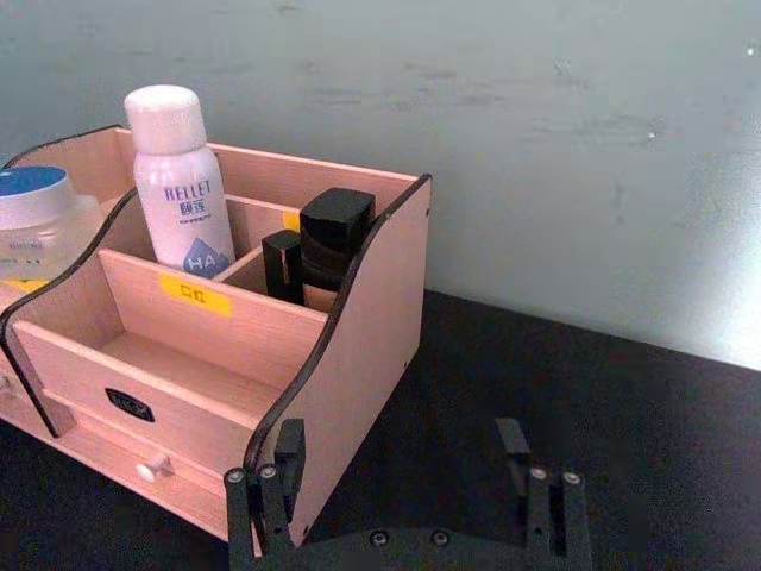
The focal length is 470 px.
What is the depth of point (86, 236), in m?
0.288
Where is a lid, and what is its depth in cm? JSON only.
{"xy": [164, 115], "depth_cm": 22.4}
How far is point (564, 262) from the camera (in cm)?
37.7
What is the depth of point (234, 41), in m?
0.398
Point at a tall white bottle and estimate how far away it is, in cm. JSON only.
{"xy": [178, 179], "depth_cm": 23.8}
